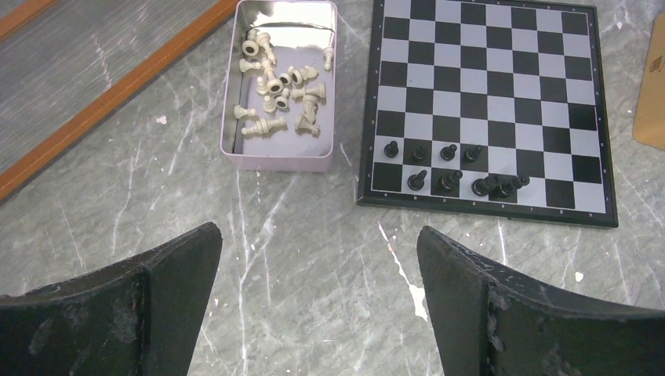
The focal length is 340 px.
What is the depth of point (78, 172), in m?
0.386
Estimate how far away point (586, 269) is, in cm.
36.4
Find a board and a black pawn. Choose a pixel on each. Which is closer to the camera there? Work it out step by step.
Board: at (485, 70), depth: about 40.0 cm
Black pawn: at (416, 179), depth: about 35.4 cm
Compare the depths: 35.4 < 40.0
Closer: black pawn
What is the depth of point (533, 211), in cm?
36.1
